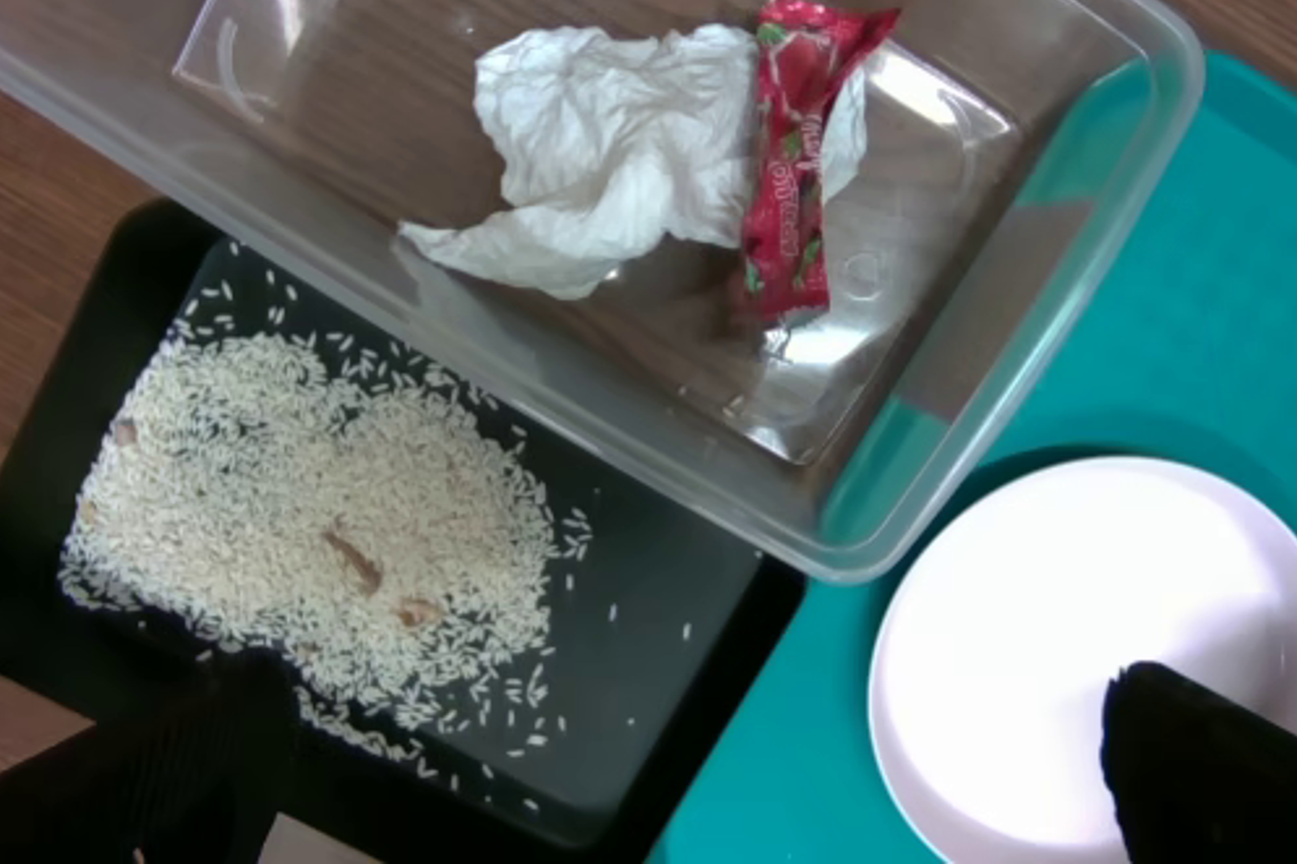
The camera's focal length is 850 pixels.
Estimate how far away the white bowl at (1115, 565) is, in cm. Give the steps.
Physical span: about 19.2 cm
Opposite edges: (886, 774), (1296, 540)
Span in the image = sqrt((1296 - 886)^2 + (774 - 540)^2) = 472 px
Distance = focal length * physical span / span in the image = 850 * 19.2 / 472 = 34.6 cm
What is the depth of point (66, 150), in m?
0.32
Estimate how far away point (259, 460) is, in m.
0.33
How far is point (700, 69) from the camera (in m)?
0.29
